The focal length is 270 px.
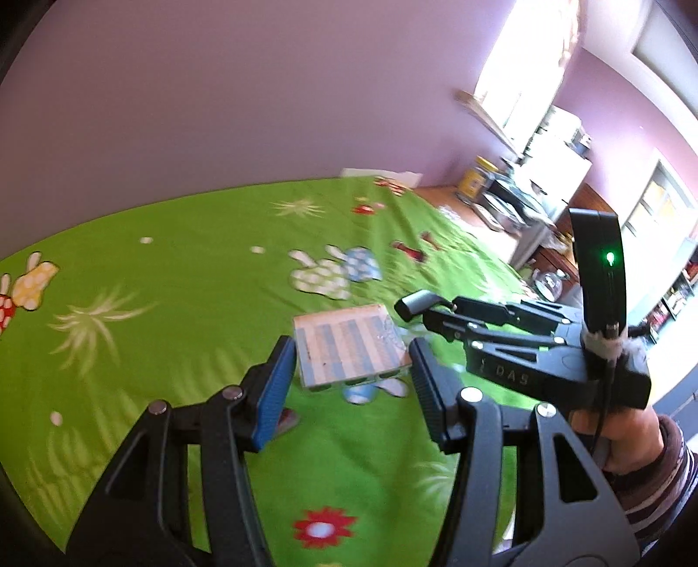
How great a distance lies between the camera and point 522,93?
0.74 meters

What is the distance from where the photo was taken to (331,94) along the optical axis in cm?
29.4

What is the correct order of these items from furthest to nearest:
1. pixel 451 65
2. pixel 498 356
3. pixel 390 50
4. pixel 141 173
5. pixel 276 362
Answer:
pixel 451 65 > pixel 390 50 > pixel 141 173 > pixel 498 356 > pixel 276 362

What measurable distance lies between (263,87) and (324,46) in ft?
0.30

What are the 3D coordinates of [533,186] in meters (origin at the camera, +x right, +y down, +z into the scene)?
(0.990, -0.475, 1.169)

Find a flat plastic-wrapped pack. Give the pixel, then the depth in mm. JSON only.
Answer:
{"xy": [345, 345], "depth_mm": 118}

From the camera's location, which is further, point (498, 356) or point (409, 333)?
point (409, 333)

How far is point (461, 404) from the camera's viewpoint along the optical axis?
72mm

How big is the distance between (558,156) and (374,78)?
192.5cm

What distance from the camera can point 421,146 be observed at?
1.791 ft

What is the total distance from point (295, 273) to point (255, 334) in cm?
7.3

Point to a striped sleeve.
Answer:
(660,492)

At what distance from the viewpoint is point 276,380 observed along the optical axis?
0.291 feet

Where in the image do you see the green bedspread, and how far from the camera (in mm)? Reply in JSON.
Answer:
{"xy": [175, 284], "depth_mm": 174}

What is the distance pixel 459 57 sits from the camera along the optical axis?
1.260ft

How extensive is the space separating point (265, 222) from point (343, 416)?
0.668ft

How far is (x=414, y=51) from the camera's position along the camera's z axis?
314mm

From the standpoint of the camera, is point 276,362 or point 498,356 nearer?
point 276,362

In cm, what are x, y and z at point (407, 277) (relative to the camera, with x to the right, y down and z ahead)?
(6.0, 0.5, 28.6)

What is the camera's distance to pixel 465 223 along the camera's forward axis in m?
0.59
